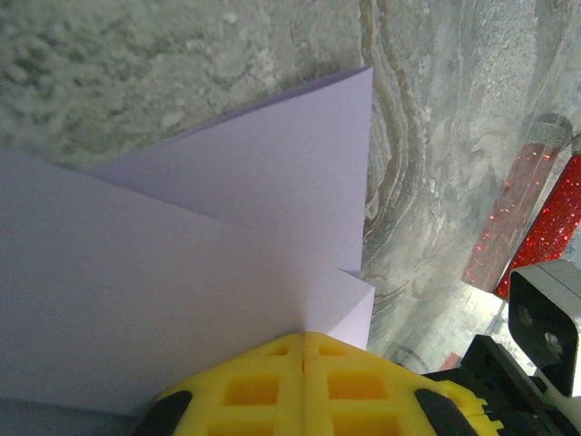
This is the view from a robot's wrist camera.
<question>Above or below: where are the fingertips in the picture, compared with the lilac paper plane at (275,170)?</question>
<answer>below</answer>
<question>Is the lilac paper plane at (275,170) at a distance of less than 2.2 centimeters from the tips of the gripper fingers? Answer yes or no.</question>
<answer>no</answer>
